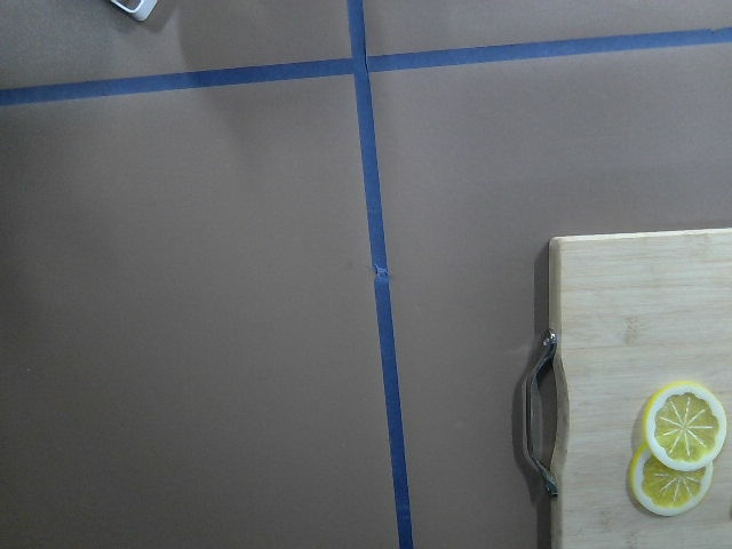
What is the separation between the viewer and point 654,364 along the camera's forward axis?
1.173ft

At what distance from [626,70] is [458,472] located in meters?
0.299

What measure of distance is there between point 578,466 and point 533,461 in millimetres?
29

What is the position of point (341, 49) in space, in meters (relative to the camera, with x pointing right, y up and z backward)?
(-0.016, 0.149, -0.347)

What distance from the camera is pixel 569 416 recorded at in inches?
14.19

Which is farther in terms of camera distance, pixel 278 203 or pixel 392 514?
pixel 392 514

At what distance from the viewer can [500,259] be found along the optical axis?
364mm

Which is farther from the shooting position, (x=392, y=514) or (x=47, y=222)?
(x=392, y=514)

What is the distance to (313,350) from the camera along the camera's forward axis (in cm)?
36.6

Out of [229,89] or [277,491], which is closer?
[229,89]

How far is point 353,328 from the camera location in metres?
0.365

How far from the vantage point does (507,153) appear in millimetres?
357

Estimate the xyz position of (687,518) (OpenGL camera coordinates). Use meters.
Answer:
(0.225, -0.169, -0.370)

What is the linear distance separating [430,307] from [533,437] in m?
0.119

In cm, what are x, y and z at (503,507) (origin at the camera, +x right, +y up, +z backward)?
(9.8, -16.5, -38.2)

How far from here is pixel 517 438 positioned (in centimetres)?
37.7

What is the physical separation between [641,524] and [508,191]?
0.817 ft

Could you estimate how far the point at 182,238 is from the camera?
355 millimetres

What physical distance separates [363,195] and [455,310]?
3.99 inches

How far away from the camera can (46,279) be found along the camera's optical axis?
0.355 metres

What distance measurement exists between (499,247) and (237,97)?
0.201 metres
